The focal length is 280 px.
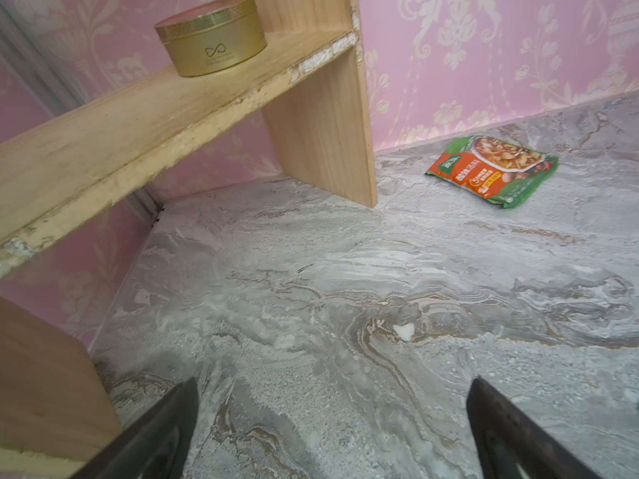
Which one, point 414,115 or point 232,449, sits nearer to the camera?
point 232,449

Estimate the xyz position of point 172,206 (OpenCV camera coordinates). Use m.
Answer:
(-0.281, -0.061, 0.548)

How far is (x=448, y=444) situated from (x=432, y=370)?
2.12 inches

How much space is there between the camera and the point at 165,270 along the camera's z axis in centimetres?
43.3

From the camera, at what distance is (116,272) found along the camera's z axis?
494mm

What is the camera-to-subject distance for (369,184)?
0.388 metres

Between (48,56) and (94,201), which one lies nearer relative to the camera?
(94,201)

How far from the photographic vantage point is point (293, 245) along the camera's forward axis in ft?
1.330

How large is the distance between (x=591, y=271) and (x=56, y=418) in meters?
0.502

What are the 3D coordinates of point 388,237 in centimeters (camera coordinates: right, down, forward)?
(9.4, -0.3, 37.2)

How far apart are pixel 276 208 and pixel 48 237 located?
0.327m

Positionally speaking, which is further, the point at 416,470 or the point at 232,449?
the point at 232,449

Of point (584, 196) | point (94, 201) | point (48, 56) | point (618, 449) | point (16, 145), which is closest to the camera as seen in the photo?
point (94, 201)

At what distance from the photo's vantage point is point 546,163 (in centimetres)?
37.3

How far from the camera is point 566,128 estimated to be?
42.8 centimetres

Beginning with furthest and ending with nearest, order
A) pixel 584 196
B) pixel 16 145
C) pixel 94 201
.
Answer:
pixel 584 196, pixel 16 145, pixel 94 201

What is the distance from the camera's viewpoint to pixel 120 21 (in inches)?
15.50

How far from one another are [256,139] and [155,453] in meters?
0.488

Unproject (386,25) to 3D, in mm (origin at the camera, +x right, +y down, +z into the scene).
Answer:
(100, -295, 400)

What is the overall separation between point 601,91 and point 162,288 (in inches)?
31.30

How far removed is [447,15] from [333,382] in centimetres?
48.5

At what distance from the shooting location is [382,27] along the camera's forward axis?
0.404m

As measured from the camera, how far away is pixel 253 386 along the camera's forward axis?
288mm
